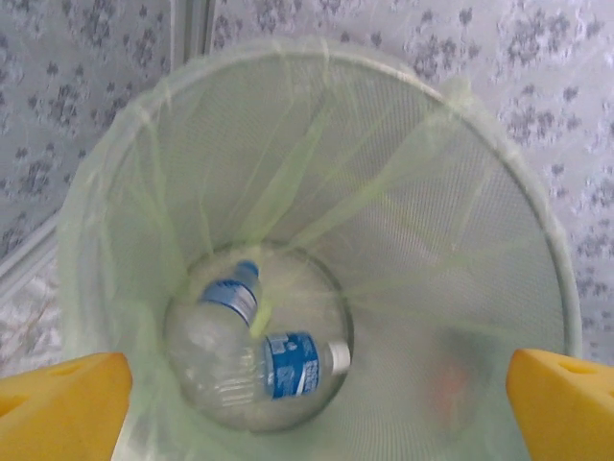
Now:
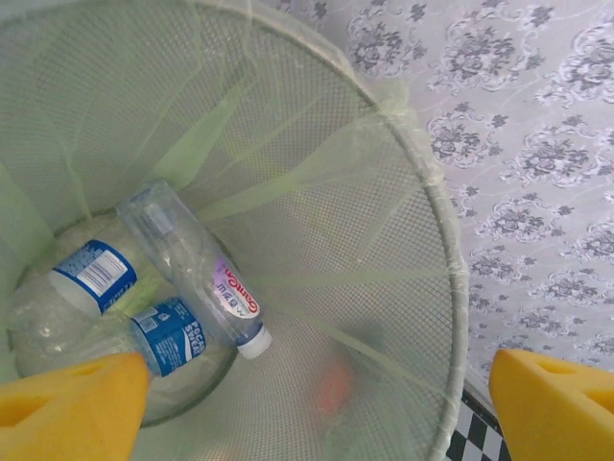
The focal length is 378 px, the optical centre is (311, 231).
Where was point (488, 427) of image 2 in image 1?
out of view
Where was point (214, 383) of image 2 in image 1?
[334, 391]
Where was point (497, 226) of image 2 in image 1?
[595, 199]
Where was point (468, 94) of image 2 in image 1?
[532, 76]
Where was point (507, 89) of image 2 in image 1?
[571, 61]
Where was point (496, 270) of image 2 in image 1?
[606, 247]
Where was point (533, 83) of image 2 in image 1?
[598, 48]
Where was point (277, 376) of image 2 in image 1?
[394, 371]
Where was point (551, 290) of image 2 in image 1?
out of view
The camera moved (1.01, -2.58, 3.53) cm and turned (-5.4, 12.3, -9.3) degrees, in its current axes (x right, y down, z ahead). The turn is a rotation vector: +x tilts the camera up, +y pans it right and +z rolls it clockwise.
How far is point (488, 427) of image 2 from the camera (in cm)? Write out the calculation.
Same point in image 1: out of view, so can't triangulate
Depth ≈ 57.4 cm
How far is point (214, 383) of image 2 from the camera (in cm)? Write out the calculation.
Same point in image 1: (334, 391)
Lens distortion: small
Corrected for the turn = (334, 391) rotated by (5.4, -12.3, 9.3) degrees = (230, 348)
Disparity in y = 348 - 383 = -35 px
Pixels from centre = 348 - 231 = 117 px
Depth = (focal length * move down - pixels from centre * move ahead) / disparity = (378 * (-2.58) - 117 * 3.53) / (-35) = (-975.24 - 413.01) / (-35) = -1388.25 / (-35) = 39.7 cm
